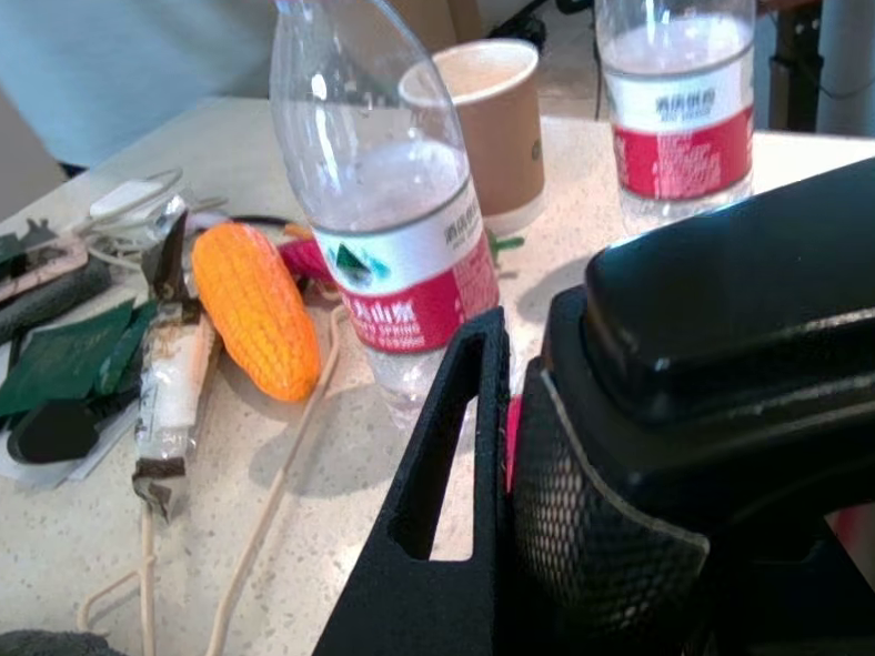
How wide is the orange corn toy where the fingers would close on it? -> 0.045 meters.
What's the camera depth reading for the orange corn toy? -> 0.378 meters.
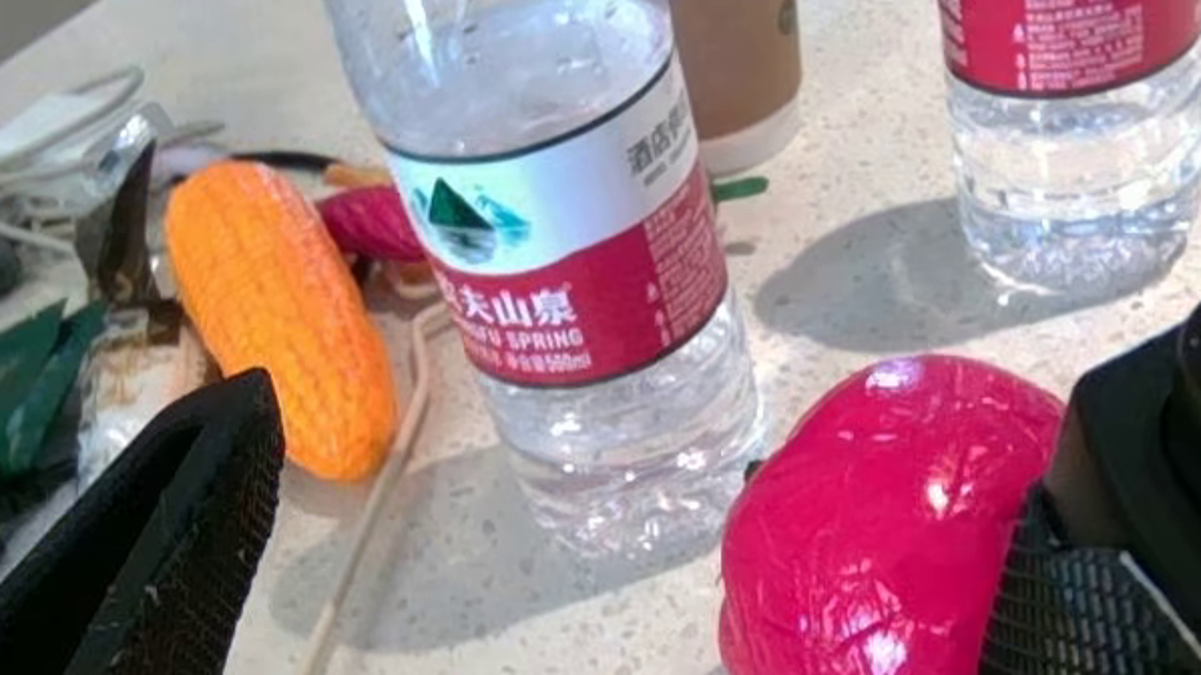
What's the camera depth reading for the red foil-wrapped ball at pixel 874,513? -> 0.224 meters.
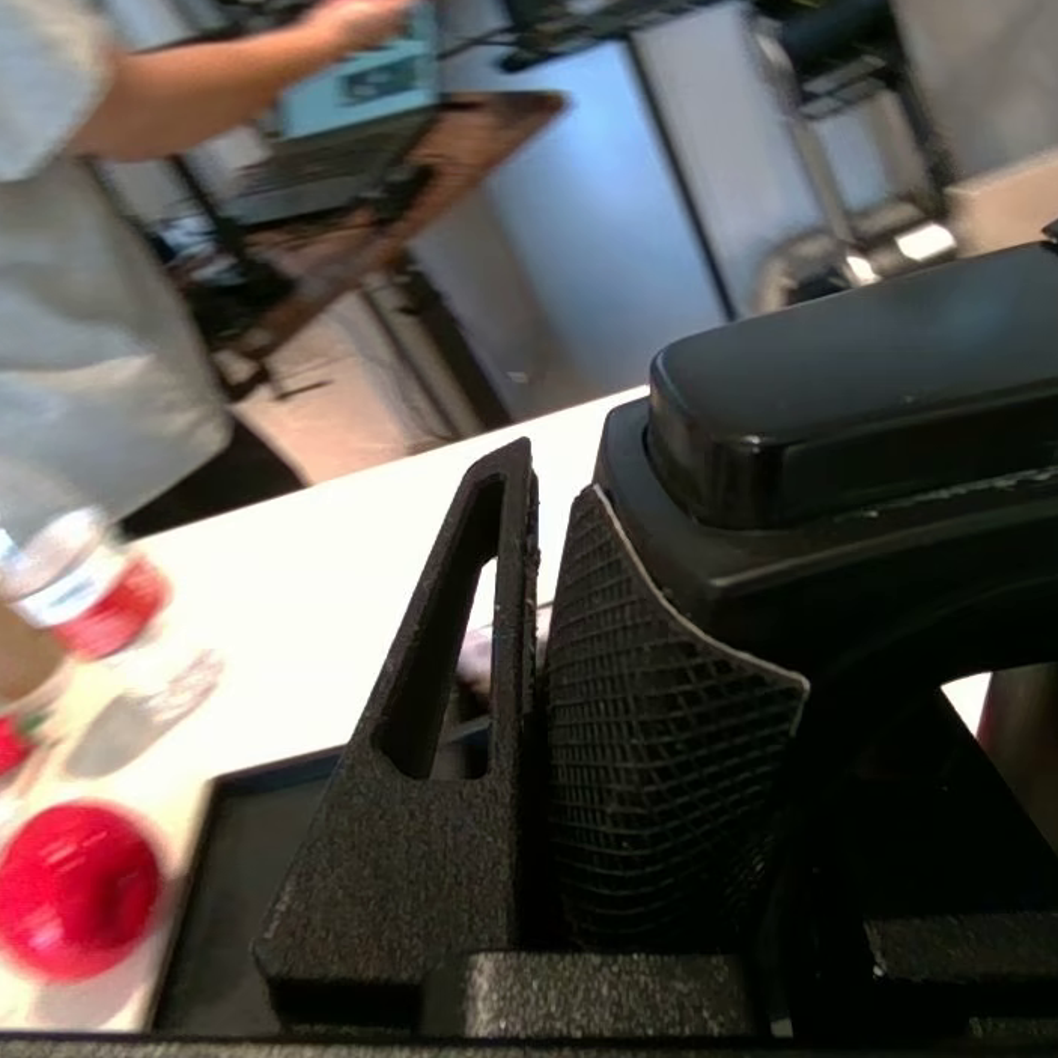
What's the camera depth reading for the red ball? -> 0.442 meters.
